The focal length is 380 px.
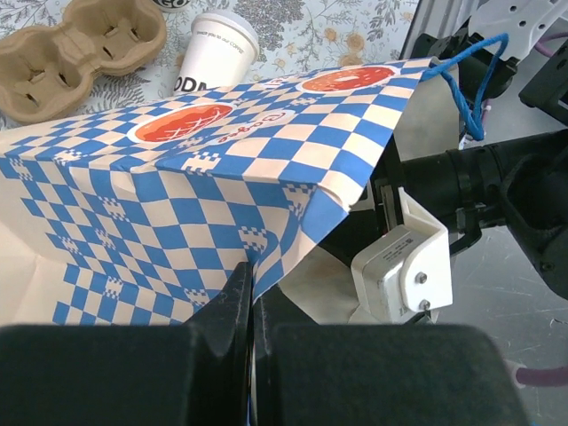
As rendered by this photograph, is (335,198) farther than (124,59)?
No

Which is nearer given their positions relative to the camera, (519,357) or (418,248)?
(418,248)

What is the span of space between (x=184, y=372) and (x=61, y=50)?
0.504 m

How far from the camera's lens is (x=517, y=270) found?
0.564 meters

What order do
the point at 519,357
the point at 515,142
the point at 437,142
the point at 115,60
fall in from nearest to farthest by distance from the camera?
1. the point at 515,142
2. the point at 437,142
3. the point at 115,60
4. the point at 519,357

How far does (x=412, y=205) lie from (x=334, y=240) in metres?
0.115

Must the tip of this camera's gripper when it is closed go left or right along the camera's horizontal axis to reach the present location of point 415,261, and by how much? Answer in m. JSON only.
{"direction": "right", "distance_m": 0.075}

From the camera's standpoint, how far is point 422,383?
0.103ft

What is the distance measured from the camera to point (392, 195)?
242 millimetres

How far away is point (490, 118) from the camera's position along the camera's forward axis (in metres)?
0.600

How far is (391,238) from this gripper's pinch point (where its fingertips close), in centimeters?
9.0

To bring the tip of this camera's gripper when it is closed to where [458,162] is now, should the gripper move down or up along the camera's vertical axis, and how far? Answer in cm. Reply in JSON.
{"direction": "up", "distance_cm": 5.3}

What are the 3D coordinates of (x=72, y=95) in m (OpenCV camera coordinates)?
(-0.239, -0.133, 0.415)

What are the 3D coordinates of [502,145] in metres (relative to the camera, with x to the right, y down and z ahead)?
(0.141, -0.043, 0.254)

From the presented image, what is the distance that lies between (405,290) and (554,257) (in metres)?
0.071

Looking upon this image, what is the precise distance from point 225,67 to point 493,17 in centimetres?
29.4

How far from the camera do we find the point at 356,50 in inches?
22.66

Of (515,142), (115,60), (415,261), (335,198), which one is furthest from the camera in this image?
(115,60)

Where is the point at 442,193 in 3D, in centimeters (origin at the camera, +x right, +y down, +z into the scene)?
(10.1, -1.3, 25.1)

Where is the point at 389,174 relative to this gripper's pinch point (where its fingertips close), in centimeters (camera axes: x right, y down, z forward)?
(8.0, -4.6, 10.7)

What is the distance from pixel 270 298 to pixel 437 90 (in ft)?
0.833

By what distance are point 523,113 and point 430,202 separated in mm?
479

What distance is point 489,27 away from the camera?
1.368ft

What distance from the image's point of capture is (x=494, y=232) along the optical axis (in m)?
0.567

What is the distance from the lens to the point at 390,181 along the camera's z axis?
0.818 feet

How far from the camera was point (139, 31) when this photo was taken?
18.80 inches
